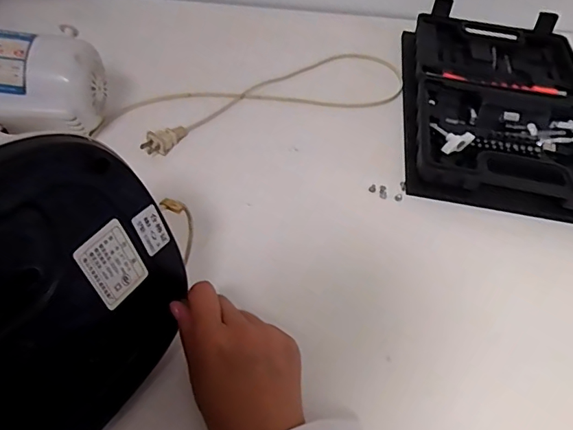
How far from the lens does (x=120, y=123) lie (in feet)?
1.656

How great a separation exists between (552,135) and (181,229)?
0.439 metres

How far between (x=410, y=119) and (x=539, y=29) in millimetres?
278

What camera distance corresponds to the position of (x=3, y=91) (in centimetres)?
41.4

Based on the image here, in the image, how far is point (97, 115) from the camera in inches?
18.43

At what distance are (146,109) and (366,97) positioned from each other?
10.87 inches

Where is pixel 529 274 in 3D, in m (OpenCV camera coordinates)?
(0.269, 0.066, 0.519)

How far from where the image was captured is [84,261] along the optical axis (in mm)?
259

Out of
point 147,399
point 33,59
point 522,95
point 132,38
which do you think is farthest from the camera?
point 132,38

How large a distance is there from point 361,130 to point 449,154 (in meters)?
0.111

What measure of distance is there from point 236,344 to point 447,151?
321mm

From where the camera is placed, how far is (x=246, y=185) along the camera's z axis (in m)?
0.472

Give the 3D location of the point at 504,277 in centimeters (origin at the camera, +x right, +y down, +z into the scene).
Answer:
(24.4, 7.0, 52.4)

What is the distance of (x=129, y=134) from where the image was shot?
0.494 meters

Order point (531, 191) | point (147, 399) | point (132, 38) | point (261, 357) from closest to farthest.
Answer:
point (261, 357)
point (147, 399)
point (531, 191)
point (132, 38)

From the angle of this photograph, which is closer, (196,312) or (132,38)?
(196,312)

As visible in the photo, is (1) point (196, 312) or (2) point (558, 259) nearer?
(1) point (196, 312)

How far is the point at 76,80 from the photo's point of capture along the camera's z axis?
17.33 inches

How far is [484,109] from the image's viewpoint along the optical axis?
0.554 meters

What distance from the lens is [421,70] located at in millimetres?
584

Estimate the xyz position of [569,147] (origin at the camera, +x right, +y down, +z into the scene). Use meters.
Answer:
(0.315, -0.075, 0.523)

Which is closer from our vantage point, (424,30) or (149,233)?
(149,233)

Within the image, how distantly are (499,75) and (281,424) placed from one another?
536 mm
